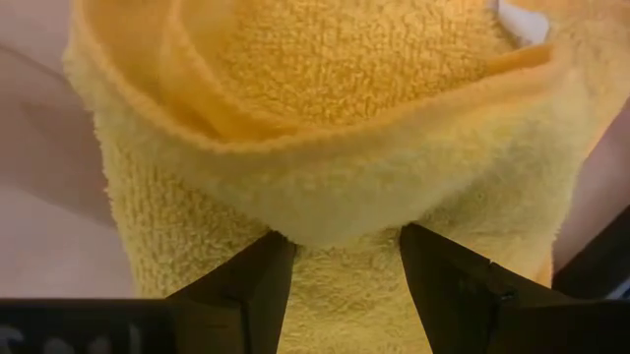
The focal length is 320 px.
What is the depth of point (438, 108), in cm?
8.5
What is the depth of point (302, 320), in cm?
11.7
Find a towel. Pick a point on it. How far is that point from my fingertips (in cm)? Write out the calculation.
Where the fingertips would meet: pixel (347, 233), depth ≈ 10.9 cm
Towel: pixel (339, 212), depth ≈ 9.3 cm
Forward = object depth - fingertip depth = 9.3 - 10.9 = -1.6 cm
Right of the fingertips ≈ -0.4 cm
Down from the fingertips ≈ -0.9 cm
Distance = sqrt(forward^2 + right^2 + down^2) = sqrt((-1.6)^2 + (-0.4)^2 + (-0.9)^2) = 1.9 cm
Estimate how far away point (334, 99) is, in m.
0.087
